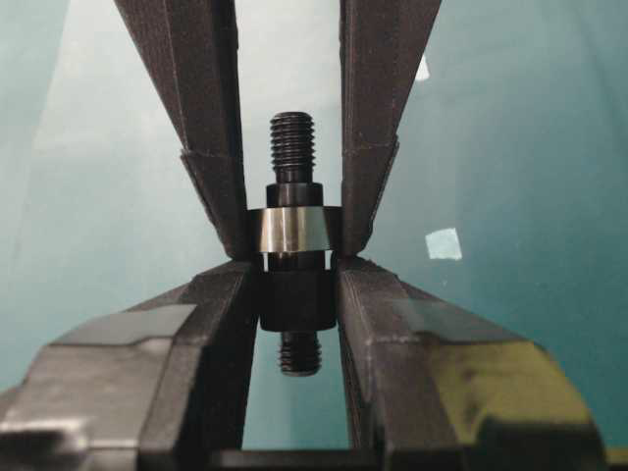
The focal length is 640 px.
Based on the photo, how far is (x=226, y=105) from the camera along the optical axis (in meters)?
0.11

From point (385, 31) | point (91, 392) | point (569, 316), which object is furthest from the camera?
point (569, 316)

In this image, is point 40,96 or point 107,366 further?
point 40,96

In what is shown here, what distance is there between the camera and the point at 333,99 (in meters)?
0.24

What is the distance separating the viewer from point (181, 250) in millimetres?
234

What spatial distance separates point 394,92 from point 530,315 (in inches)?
4.24

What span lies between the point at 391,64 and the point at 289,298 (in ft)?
0.20

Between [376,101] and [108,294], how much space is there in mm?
158

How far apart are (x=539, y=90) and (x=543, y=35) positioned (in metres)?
0.02

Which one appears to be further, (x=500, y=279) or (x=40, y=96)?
(x=40, y=96)

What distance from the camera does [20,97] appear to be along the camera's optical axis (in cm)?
28.8

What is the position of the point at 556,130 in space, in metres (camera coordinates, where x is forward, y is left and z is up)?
(0.208, -0.081, 0.037)

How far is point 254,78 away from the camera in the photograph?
0.832 ft

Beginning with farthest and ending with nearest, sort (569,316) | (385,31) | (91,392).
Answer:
(569,316) > (385,31) > (91,392)

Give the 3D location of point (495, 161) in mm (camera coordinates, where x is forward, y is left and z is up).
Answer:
(211, -61, 28)

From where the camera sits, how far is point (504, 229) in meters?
0.20

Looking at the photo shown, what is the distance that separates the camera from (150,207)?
24.6 centimetres

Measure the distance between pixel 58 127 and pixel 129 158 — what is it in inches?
1.67

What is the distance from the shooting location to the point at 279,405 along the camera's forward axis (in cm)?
21.2

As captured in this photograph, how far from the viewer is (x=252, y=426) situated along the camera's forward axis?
0.21 metres

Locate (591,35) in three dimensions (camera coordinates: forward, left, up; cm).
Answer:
(21.6, -9.6, 7.1)

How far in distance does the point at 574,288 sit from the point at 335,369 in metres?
0.08
